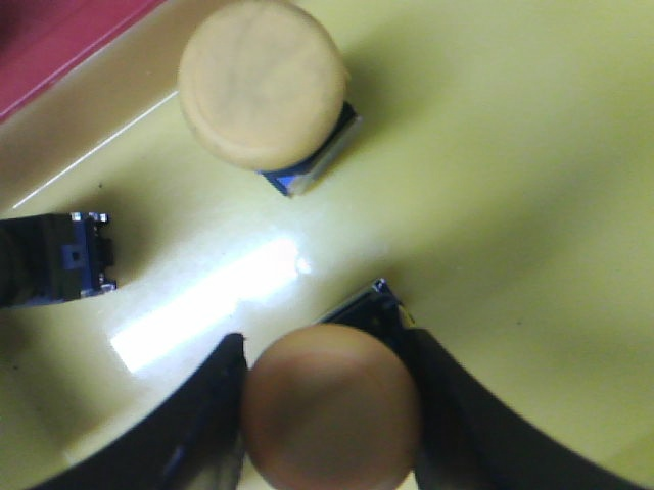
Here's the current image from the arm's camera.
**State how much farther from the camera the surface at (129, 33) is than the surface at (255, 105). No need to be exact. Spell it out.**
forty-eight millimetres

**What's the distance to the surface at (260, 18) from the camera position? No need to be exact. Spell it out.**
one hundred sixteen millimetres

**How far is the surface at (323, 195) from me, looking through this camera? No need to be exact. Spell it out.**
one hundred ninety millimetres

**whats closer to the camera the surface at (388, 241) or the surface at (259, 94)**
the surface at (259, 94)

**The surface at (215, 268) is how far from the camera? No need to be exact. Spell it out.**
one hundred ninety-four millimetres

